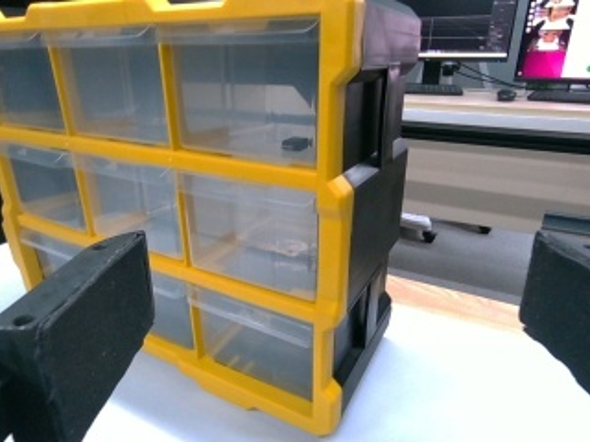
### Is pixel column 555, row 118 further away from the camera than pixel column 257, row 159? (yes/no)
Yes.

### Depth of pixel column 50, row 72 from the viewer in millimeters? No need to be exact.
332 millimeters.

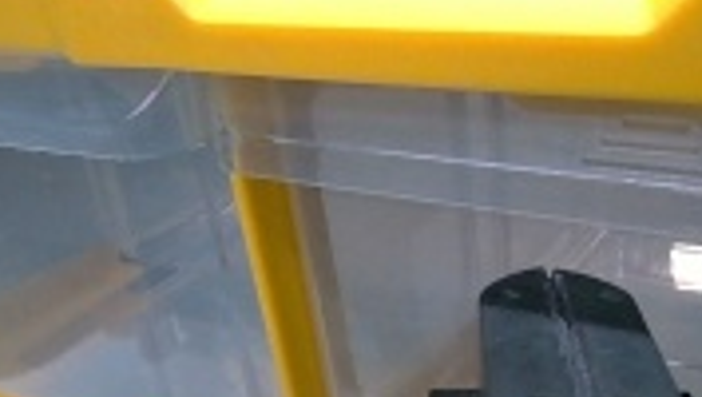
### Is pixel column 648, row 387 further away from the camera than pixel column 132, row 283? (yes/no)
No.

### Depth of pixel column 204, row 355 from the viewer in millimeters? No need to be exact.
154 millimeters.

